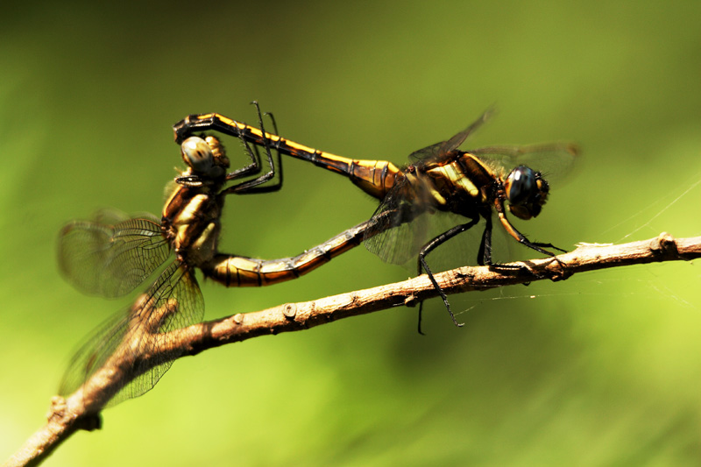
Range to the dragonfly @ (429, 190)? The depth is 73 millimeters.
Range to the mating dragonfly pair? The depth is 76 millimeters.
Range to the spot at pixel (50, 306)? The depth is 82 millimeters.
